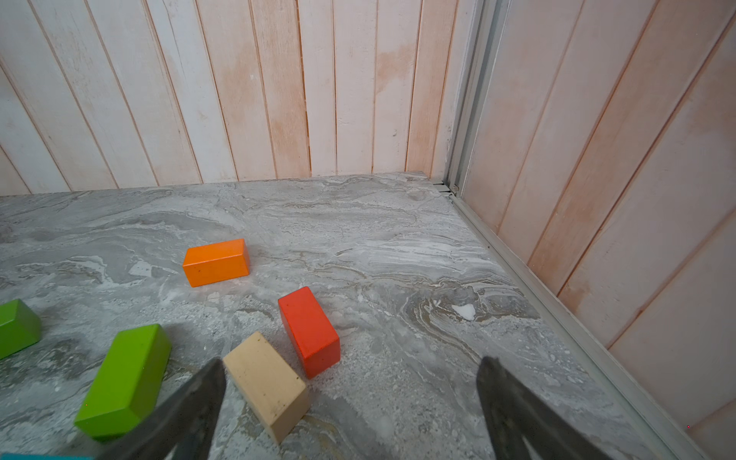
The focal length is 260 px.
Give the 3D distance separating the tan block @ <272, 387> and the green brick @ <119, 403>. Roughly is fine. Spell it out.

Four inches.

